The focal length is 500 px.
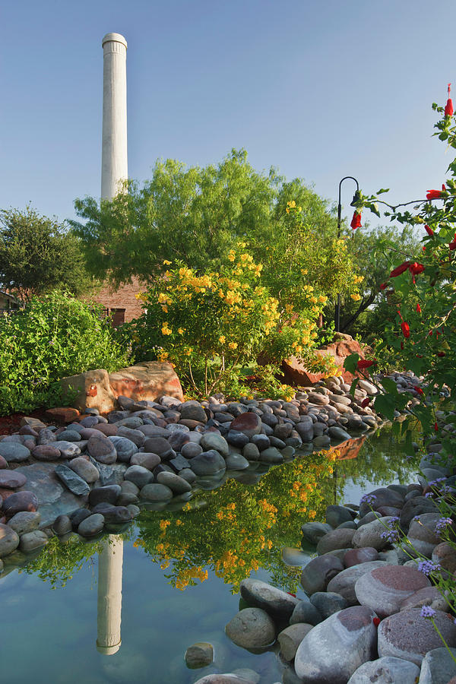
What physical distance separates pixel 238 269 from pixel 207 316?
87 centimetres

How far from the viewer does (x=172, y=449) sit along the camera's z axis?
502 cm

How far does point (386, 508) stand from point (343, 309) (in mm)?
19051

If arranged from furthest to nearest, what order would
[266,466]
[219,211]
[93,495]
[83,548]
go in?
[219,211] > [266,466] > [93,495] > [83,548]

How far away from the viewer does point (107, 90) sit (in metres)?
23.4

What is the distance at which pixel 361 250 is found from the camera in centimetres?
2125

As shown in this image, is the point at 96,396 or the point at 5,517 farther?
the point at 96,396

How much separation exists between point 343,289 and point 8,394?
727cm

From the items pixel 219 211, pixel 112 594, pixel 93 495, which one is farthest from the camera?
pixel 219 211

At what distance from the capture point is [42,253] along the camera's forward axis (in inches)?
878

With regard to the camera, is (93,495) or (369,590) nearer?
(369,590)

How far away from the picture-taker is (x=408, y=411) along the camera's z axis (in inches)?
113

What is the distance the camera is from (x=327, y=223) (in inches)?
725

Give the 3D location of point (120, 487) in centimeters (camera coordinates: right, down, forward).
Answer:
(-93, 126, 429)

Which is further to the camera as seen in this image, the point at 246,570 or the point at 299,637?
the point at 246,570

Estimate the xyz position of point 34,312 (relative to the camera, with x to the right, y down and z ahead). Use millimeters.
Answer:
(-2491, -377, 6391)

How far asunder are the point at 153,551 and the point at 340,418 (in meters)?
4.75

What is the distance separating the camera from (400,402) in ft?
7.47

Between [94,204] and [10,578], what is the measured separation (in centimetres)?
1898

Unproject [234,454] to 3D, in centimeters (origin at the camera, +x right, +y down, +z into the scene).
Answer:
(7, 125, 555)

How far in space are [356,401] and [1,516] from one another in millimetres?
6507

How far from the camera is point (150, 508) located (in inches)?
167

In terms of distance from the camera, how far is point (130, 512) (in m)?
4.04
